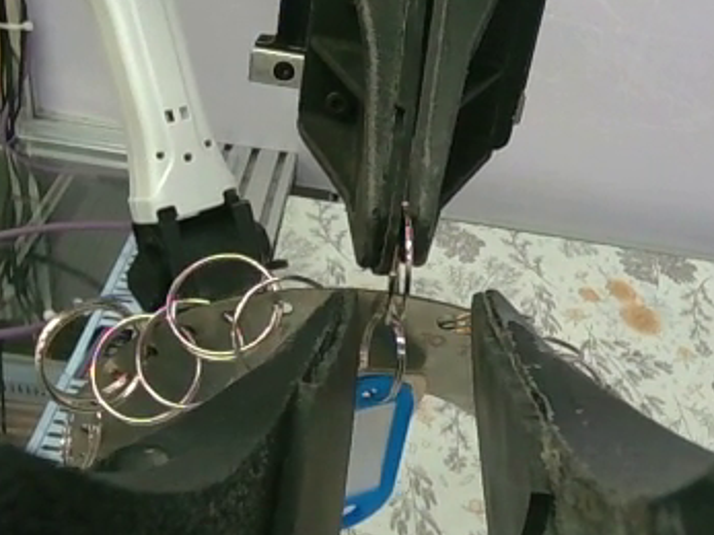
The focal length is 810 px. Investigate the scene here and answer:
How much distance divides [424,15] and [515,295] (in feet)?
2.03

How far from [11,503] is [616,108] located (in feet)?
2.82

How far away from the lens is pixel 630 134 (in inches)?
33.19

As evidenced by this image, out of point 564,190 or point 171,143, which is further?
point 564,190

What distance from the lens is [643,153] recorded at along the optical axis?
33.73 inches

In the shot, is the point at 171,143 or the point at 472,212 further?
the point at 472,212

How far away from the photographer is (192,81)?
0.55m

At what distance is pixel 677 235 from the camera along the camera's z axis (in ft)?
3.03

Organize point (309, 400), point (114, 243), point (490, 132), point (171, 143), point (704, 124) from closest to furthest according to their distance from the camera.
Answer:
point (309, 400), point (490, 132), point (171, 143), point (114, 243), point (704, 124)

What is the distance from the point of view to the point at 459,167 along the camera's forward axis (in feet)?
0.68

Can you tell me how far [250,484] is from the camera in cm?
6.5

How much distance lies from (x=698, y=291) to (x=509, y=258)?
0.20 metres

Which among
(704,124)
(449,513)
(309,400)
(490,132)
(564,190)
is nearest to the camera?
(309,400)

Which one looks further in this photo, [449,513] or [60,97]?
[60,97]

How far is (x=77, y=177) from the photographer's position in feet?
2.70

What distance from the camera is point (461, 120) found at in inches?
8.35

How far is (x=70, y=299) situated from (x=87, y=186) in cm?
16.3

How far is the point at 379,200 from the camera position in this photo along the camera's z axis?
6.18 inches

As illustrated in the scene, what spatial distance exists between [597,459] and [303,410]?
0.03 metres

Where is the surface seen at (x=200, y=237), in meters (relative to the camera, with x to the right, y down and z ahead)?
(-0.104, -0.021, 0.554)

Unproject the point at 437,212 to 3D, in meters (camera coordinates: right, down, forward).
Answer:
(0.016, -0.011, 0.159)

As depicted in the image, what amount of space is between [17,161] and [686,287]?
69.2cm

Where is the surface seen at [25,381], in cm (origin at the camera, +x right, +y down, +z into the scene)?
(-24.3, 8.3, 62.1)
